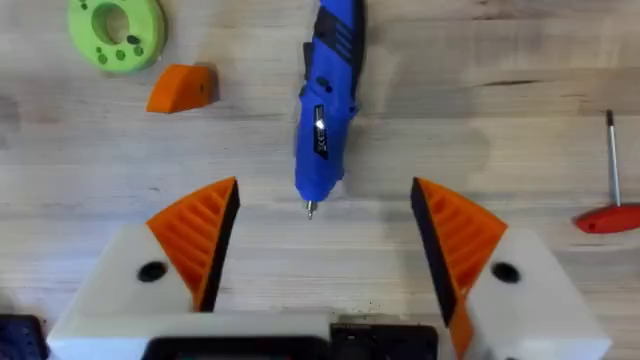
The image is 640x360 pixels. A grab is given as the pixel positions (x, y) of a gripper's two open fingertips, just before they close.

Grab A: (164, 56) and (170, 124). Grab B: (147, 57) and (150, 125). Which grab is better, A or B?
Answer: A

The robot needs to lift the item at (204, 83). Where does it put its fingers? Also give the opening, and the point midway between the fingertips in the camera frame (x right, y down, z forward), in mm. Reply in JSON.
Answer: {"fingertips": [[177, 123], [181, 59]], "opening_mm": 56, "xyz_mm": [-127, -72, 321]}

